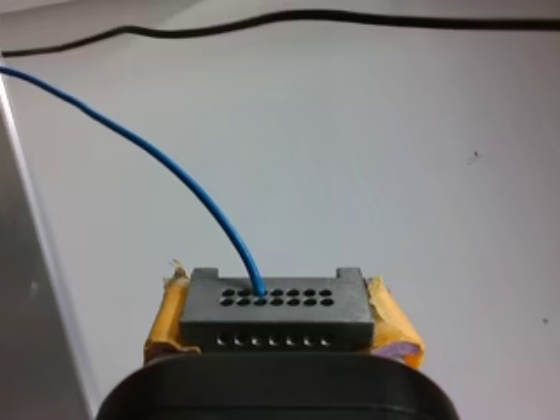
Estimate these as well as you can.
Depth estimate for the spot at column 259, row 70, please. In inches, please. The camera is 47.1 inches from the spot at column 259, row 70.
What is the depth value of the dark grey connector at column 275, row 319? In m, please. 0.102 meters or so.
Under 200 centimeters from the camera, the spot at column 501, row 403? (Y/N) Y
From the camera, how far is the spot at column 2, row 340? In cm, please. It's about 29.1 centimeters away.
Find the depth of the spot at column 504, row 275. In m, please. The spot at column 504, row 275 sits about 1.194 meters away.
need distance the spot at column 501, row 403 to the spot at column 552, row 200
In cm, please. Close to 49.9 centimeters.
